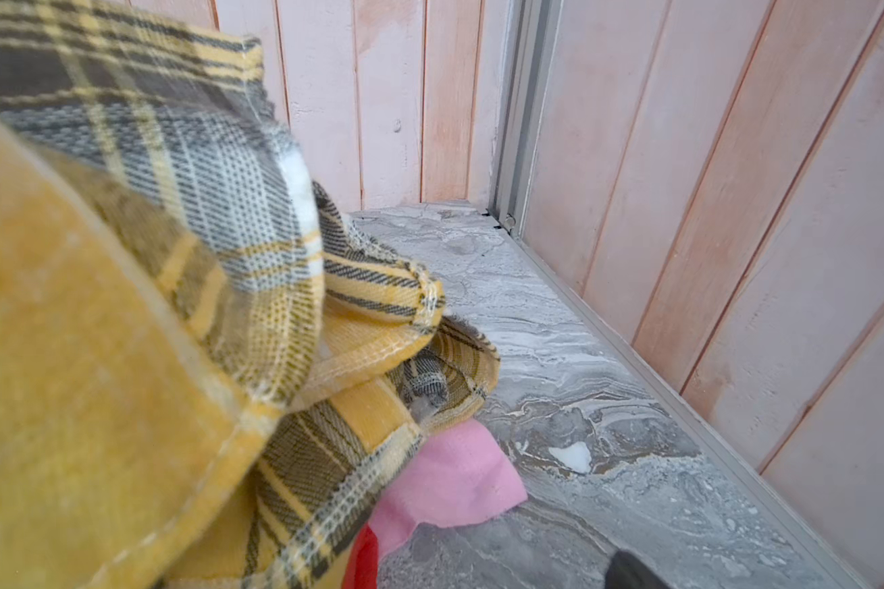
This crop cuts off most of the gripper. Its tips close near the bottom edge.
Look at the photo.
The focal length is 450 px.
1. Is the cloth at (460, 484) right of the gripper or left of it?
right
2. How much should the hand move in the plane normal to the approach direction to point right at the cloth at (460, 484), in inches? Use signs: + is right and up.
(1.5, -2.9)
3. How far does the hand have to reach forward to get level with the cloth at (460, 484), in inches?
3.8
